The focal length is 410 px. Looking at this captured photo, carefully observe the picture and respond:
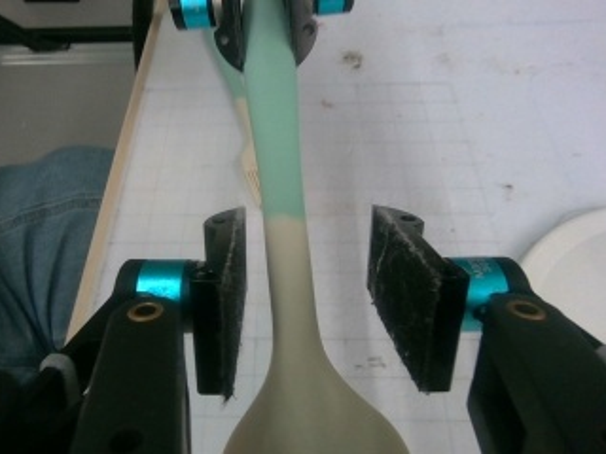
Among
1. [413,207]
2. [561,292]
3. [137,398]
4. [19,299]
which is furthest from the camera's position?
[19,299]

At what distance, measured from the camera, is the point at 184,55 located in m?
0.341

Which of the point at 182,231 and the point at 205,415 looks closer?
the point at 205,415

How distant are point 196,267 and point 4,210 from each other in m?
0.346

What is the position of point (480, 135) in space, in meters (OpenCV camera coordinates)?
(0.123, -0.064, 0.299)

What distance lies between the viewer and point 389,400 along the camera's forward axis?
0.686ft

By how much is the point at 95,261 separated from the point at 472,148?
0.260 meters

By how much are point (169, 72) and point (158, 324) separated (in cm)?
31.2

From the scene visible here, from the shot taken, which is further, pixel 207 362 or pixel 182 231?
pixel 182 231

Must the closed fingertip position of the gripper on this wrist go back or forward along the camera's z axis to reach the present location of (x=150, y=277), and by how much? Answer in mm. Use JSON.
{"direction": "back", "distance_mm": 34}

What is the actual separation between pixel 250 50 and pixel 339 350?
0.511 ft

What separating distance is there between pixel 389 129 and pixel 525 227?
0.109 metres

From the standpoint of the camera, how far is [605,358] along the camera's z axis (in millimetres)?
65

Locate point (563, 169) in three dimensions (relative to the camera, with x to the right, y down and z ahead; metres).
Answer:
(0.170, -0.038, 0.284)

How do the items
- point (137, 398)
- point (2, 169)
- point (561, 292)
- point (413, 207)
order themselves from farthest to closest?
point (2, 169)
point (413, 207)
point (561, 292)
point (137, 398)

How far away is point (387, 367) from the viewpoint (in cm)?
21.7

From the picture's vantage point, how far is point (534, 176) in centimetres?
28.1

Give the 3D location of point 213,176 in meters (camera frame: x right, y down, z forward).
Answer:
(-0.062, -0.034, 0.277)

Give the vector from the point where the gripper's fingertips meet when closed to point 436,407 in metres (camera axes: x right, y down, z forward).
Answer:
(0.066, 0.083, 0.095)

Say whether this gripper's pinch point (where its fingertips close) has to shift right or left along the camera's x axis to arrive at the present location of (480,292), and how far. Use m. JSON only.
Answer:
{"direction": "right", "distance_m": 0.034}

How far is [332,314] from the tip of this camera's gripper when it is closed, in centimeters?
12.7

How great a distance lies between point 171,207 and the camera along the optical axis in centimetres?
26.4

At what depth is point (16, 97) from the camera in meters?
1.196

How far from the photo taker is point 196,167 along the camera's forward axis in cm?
28.1

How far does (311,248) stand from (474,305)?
173 millimetres

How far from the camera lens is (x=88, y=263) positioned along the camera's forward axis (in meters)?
0.243

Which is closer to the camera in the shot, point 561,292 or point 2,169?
point 561,292
